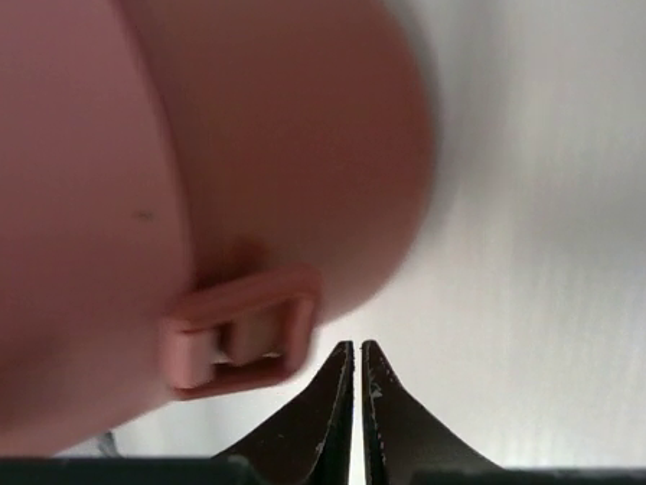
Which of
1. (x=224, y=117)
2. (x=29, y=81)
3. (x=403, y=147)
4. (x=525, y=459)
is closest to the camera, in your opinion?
(x=29, y=81)

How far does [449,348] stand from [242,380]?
0.330 feet

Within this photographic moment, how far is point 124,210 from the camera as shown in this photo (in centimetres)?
11.2

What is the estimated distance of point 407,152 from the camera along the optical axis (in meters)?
0.171

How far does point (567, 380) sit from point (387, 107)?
103mm

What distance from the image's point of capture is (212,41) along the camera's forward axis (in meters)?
0.129

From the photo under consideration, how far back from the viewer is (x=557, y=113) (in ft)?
0.510

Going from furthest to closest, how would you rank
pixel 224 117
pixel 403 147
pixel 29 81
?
pixel 403 147 → pixel 224 117 → pixel 29 81

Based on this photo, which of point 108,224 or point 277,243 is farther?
point 277,243

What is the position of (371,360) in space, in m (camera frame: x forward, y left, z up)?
(0.125, -0.011, -0.026)

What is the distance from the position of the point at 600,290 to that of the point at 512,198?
3.8 centimetres

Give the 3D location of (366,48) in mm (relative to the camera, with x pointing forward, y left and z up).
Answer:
(163, -13, 55)

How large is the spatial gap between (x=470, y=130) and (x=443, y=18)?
1.40 inches

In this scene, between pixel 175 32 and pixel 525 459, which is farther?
pixel 525 459

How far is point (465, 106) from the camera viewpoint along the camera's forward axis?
0.179 meters

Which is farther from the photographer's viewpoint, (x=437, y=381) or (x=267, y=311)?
(x=437, y=381)

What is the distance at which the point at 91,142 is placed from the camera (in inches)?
4.28

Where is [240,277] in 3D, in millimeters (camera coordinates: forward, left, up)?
(132, 19, -8)

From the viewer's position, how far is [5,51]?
0.334 feet

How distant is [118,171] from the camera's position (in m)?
0.111

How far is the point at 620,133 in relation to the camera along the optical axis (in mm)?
143

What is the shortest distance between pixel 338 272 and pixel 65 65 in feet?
0.282

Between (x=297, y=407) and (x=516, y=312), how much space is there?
0.111m
